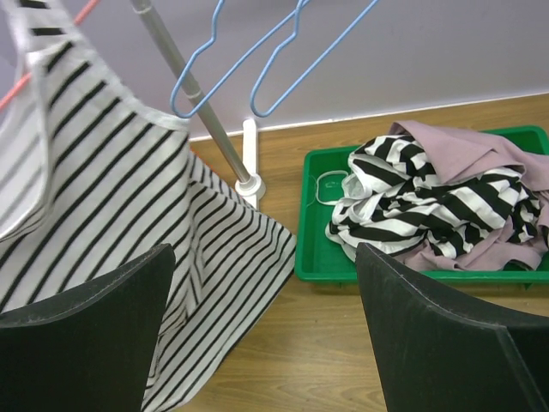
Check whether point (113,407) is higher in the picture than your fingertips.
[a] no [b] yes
[a] no
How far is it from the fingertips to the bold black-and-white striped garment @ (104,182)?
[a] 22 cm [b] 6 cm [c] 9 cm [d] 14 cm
[a] 22 cm
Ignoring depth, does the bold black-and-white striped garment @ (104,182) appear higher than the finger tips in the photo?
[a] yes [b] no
[a] yes
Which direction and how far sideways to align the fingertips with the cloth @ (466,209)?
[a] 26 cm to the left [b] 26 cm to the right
[b] 26 cm to the right
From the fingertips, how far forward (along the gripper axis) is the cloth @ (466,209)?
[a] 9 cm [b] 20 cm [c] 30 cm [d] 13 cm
[b] 20 cm
